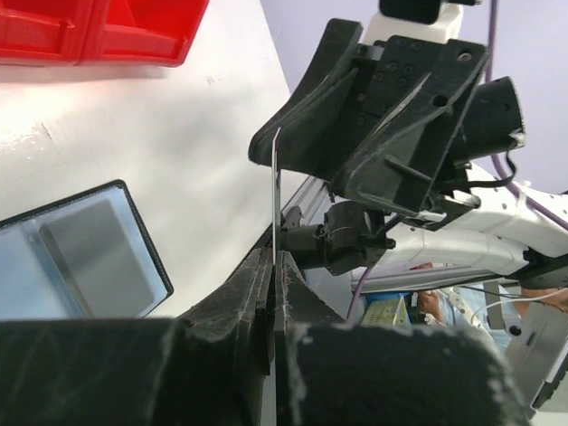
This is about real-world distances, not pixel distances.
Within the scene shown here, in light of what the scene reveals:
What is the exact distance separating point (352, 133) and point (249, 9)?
1.520ft

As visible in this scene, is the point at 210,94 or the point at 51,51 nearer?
the point at 51,51

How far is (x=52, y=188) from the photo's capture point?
0.753 ft

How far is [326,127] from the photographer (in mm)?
220

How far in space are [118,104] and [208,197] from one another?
127 mm

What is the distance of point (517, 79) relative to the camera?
0.62 m

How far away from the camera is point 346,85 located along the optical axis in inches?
8.66

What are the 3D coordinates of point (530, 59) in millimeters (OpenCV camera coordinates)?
(427, -266, 605)

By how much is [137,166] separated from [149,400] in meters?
0.29

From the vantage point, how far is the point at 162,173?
324 mm

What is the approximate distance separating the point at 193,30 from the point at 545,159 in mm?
694

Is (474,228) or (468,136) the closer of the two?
(468,136)

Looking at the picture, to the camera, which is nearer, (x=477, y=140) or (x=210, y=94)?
(x=477, y=140)

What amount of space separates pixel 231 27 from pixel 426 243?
0.40 metres

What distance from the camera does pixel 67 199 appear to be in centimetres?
23.5

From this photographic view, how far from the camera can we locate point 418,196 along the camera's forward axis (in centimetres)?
19.9

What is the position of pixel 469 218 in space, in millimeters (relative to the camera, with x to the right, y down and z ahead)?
(191, 6, 361)

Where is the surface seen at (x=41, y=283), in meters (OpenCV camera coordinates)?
(-0.143, 0.042, 0.207)

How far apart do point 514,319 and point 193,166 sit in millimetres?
804

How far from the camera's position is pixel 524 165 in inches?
27.21

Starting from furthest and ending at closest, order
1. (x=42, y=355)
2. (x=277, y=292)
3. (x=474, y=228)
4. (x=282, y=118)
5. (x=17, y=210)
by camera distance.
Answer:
(x=474, y=228) > (x=17, y=210) > (x=282, y=118) > (x=277, y=292) > (x=42, y=355)

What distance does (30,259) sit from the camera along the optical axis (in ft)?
0.67

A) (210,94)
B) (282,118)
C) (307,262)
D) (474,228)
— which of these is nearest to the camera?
(282,118)
